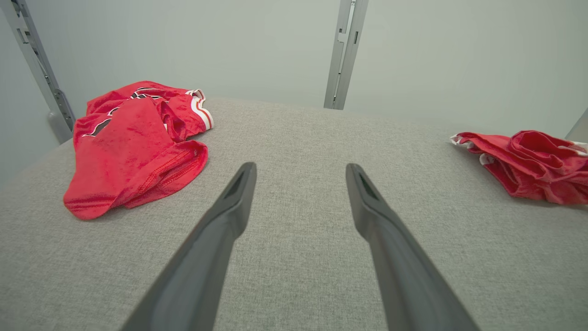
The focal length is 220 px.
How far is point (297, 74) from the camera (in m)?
0.764
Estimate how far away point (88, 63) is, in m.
0.759
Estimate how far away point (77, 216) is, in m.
0.203
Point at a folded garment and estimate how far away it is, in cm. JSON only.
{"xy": [528, 165], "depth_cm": 25.7}
